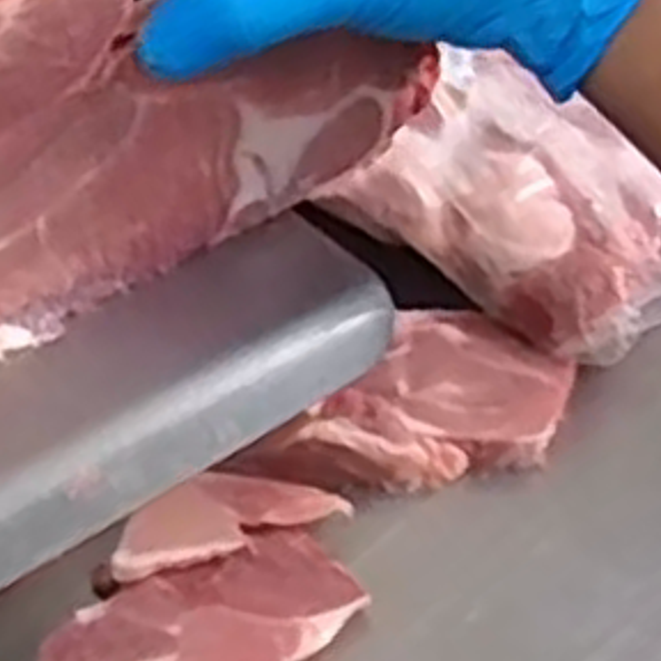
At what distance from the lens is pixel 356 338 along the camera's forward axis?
447 mm

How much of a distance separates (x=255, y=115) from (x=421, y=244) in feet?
1.70

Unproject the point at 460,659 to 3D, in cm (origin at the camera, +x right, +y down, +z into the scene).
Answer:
(7.1, 18.1, 81.2)

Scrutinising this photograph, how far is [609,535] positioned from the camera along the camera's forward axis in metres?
0.89

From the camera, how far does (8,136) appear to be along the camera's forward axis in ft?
1.29

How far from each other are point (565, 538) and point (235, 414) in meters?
0.50

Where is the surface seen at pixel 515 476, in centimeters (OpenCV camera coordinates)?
(11.4, 9.0, 91.0)

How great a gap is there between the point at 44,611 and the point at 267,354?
1.373 ft

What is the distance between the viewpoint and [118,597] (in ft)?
2.66

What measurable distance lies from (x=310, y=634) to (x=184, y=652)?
2.69 inches

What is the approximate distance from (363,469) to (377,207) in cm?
17.8

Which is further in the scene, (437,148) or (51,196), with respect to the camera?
(437,148)

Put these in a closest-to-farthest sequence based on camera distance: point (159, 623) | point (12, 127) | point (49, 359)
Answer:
point (12, 127) → point (49, 359) → point (159, 623)

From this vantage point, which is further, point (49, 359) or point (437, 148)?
point (437, 148)

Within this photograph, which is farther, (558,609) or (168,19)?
(558,609)

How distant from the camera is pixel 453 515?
0.89 meters

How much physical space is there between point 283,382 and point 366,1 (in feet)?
0.37

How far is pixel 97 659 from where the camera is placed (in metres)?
0.78

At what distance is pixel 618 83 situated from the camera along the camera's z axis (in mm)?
418

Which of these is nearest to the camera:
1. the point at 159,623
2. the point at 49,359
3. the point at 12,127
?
the point at 12,127

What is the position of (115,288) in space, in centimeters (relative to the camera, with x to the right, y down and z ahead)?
(-6.5, -1.3, 44.9)

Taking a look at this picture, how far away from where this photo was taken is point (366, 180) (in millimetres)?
963

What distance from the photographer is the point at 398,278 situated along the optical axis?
98.8cm
